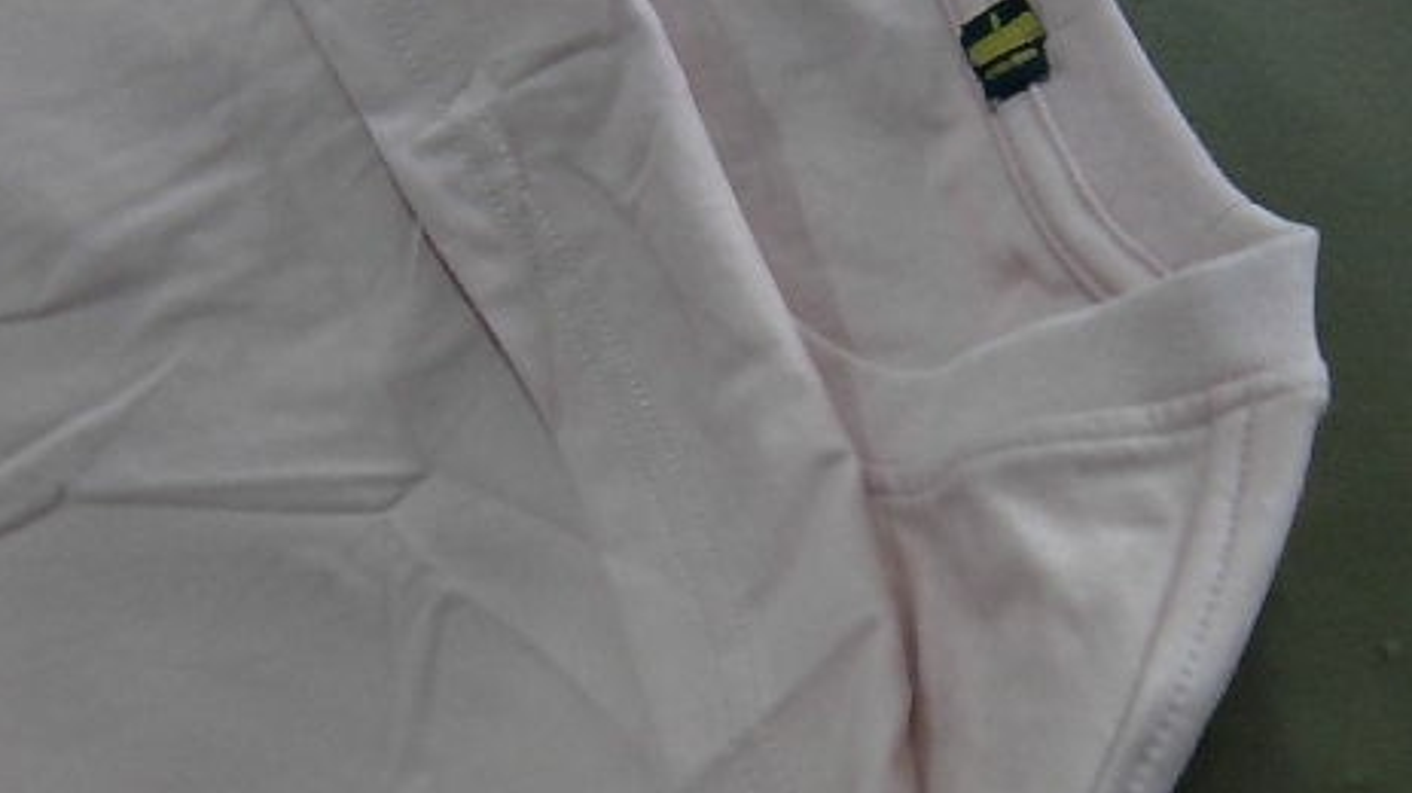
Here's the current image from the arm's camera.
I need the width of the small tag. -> The small tag is roughly 1.3 centimeters across.
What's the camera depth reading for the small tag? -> The distance between the lens and the small tag is 23.3 centimeters.
